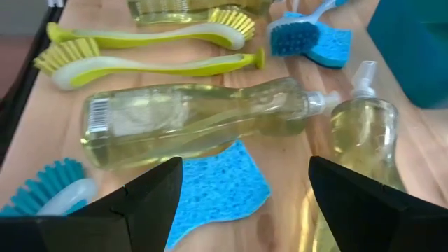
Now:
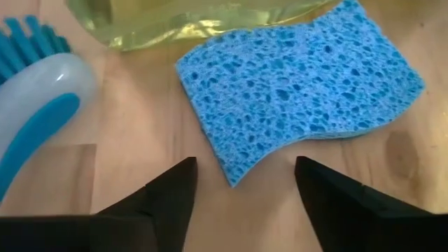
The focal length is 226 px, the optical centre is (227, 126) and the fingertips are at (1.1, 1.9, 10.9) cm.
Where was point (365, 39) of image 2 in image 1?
[244, 165]
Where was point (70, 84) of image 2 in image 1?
[83, 195]
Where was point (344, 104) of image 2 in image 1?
[228, 203]
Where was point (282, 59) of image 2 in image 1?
[199, 178]
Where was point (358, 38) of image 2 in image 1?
[240, 164]
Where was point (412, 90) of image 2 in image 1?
[264, 194]
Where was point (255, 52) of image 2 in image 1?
[185, 174]
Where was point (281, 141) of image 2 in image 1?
[194, 224]
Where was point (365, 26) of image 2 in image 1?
[245, 157]
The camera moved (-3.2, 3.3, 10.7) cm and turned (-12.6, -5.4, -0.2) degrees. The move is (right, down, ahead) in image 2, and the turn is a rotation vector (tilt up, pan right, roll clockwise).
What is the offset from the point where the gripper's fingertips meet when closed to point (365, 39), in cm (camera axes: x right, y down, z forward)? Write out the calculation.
Match in image 1: (244, 165)
Lens distortion: small
Without the rotation = (244, 165) rotated by (12.6, 5.4, 0.2) degrees = (265, 115)
Parallax in x = 265 − 365 = -100 px
Pixels from centre = 265 − 227 = 38 px
Depth = (focal length × move right − pixels from centre × move ahead) / parallax = (226 × (-3.2) − 38 × 10.7) / (-100) = (-723.2 − 406.6) / (-100) = -1129.8 / (-100) = 11.3 cm
Right of the camera = (x − centre x) × depth / focal length = (365 − 227) × 11.3 / 226 = 6.9 cm
Down from the camera = (y − centre y) × depth / focal length = (39 − 126) × 11.3 / 226 = -4.4 cm
From the fingertips = (right, down, depth) − fingertips = (6.9, -4.4, 11.3) − (1.1, 1.9, 10.9) = (5.8, -6.3, 0.4) cm
Would closing now pinch that exact spot? no
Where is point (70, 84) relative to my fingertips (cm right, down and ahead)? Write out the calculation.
Match in image 1: (83, 195)
Lens distortion: small
Without the rotation = (83, 195) rotated by (12.6, 5.4, 0.2) degrees = (116, 141)
Parallax in y = 141 − 84 = 57 px
Pixels from centre = 141 − 126 = 15 px
Depth = (focal length × move down − pixels from centre × move ahead) / parallax = (226 × 3.3 − 15 × 10.7) / 57 = (745.8 − 160.5) / 57 = 585.3 / 57 = 10.3 cm
Right of the camera ≈ -7.3 cm
Down from the camera ≈ -2.0 cm
From the fingertips = (right, down, depth) − fingertips = (-7.3, -2.0, 10.3) − (1.1, 1.9, 10.9) = (-8.4, -3.9, -0.6) cm
Would closing now pinch that exact spot? no
